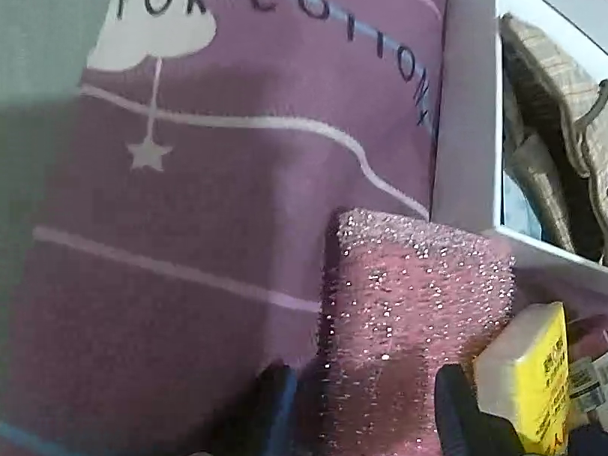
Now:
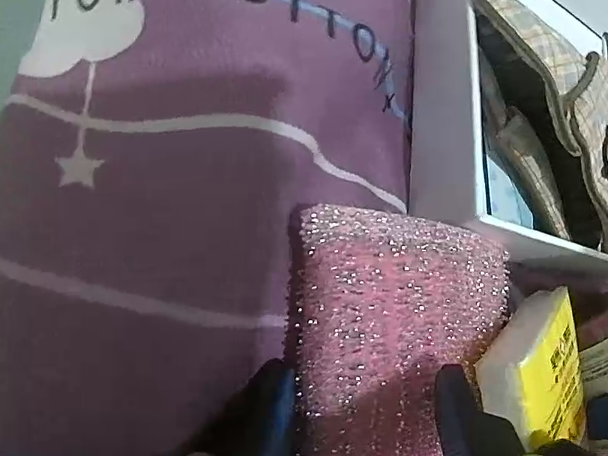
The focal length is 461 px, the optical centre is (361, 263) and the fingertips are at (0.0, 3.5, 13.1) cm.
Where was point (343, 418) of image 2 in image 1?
[368, 403]
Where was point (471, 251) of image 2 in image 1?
[483, 256]
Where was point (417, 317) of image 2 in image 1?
[436, 314]
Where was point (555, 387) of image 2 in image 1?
[546, 390]
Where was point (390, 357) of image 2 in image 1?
[411, 349]
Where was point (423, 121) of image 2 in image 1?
[448, 136]
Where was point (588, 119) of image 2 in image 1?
[598, 143]
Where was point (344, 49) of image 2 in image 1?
[389, 69]
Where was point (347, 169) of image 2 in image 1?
[383, 178]
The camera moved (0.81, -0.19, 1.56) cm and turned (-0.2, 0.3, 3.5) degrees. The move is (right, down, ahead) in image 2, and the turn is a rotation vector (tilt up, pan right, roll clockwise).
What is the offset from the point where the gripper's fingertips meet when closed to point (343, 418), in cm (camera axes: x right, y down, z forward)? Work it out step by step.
Match in image 1: (368, 403)
Lens distortion: small
With the camera's turn undone = (368, 403) rotated by (0.2, -0.3, -3.5) degrees = (374, 401)
Parallax in x = 374 - 343 = 31 px
Pixels from centre = 374 - 361 = 13 px
Depth = (focal length · move right - pixels from centre · move ahead) / parallax = (461 · 0.81 - 13 · 1.56) / 31 = (373.41 - 20.28) / 31 = 353.13 / 31 = 11.4 cm
Right of the camera ≈ -0.5 cm
Down from the camera ≈ 4.0 cm
Offset = (right, down, depth) - fingertips = (-0.5, 4.0, 11.4) - (0.0, 3.5, 13.1) = (-0.5, 0.5, -1.7) cm
Would closing now pinch that exact spot? yes
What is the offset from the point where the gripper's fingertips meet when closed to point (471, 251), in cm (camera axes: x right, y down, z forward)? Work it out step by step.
Match in image 1: (483, 256)
Lens distortion: too large to triangulate
Depth by eye ≈ 14.1 cm
Right of the camera = (x - centre x) · depth / focal length = (471 - 361) · 14.1 / 461 = 3.4 cm
Down from the camera = (y - centre y) · depth / focal length = (251 - 263) · 14.1 / 461 = -0.4 cm
Offset = (right, down, depth) - fingertips = (3.4, -0.4, 14.1) - (0.0, 3.5, 13.1) = (3.4, -3.9, 1.0) cm
Would closing now pinch that exact spot? no
